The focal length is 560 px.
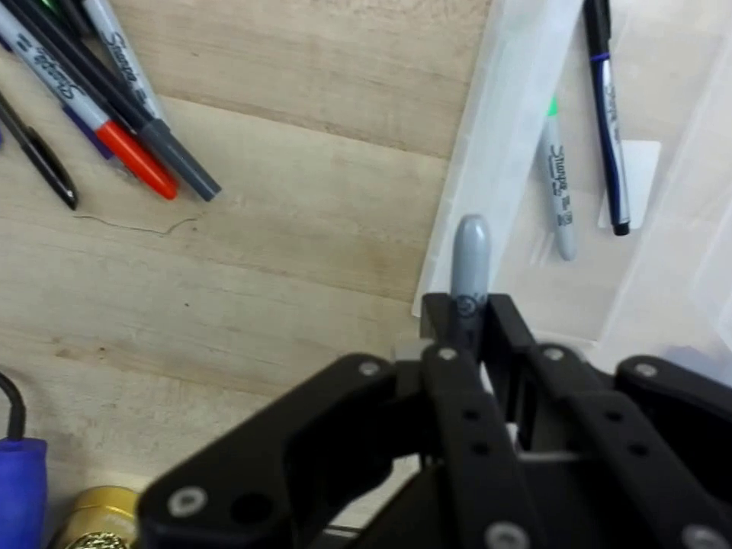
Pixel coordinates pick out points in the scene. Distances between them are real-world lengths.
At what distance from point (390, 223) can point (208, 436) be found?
205mm

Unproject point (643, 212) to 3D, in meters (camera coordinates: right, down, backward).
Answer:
(0.160, -0.036, -0.322)

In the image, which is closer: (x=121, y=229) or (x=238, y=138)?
(x=238, y=138)

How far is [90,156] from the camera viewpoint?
1.040ft

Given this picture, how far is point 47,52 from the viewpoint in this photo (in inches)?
11.04

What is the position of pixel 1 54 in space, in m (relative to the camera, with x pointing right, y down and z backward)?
(-0.191, -0.116, -0.295)

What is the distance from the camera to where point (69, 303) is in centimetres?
35.6

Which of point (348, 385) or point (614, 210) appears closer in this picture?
point (348, 385)

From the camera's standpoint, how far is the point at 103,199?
0.33 m

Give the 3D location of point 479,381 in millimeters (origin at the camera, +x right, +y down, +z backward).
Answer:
(23, 22, -115)

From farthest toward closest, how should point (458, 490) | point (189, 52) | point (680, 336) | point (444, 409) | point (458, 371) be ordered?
1. point (680, 336)
2. point (189, 52)
3. point (458, 371)
4. point (444, 409)
5. point (458, 490)

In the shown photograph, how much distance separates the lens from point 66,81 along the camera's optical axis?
0.930ft

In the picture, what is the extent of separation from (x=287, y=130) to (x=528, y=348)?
8.59 inches

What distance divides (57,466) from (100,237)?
0.633 feet

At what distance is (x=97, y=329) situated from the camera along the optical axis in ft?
1.19

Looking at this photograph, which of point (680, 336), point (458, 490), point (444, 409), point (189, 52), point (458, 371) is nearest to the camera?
point (458, 490)

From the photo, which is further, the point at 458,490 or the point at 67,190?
the point at 67,190

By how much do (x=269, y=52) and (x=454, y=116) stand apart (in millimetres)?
104

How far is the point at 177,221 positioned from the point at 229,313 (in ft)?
0.22

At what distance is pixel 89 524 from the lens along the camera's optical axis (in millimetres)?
397

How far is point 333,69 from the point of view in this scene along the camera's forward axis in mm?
297

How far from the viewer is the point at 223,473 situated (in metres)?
0.09

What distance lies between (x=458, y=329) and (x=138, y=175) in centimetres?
22.8
